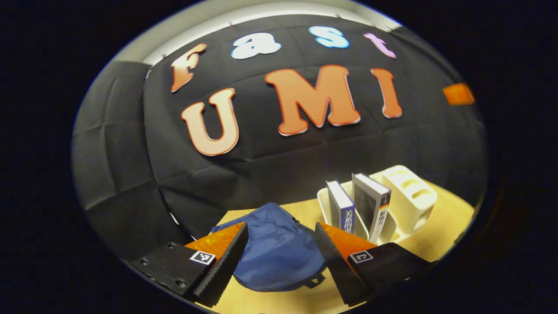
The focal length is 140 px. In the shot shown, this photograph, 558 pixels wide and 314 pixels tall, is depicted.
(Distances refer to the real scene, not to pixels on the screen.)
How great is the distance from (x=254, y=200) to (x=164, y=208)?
63.1cm

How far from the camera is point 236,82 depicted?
1.680 feet

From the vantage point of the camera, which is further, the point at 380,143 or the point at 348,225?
the point at 380,143

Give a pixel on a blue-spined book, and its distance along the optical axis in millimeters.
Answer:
[341,211], 248 millimeters

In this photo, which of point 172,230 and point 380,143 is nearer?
point 380,143

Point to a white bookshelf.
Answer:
(408, 201)

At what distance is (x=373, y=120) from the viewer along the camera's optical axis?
1.545ft

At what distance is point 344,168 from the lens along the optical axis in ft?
1.910

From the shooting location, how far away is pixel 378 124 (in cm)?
46.9

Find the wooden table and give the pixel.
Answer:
(440, 236)

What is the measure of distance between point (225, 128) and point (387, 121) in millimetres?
726

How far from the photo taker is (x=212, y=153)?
620 mm

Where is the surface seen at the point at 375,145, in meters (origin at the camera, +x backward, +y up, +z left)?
(-0.505, 0.068, -0.425)

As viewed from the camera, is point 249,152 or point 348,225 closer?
point 348,225

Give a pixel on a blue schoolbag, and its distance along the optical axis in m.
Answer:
[279, 253], 0.336 m

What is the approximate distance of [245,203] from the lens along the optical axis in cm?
74.1

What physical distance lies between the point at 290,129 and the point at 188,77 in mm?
641

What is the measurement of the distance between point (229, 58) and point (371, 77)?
2.141 ft

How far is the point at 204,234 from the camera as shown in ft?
2.383

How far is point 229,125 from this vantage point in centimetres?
57.4

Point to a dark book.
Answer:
(371, 207)

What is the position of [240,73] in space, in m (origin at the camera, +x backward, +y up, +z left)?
(-0.496, 0.432, 0.167)
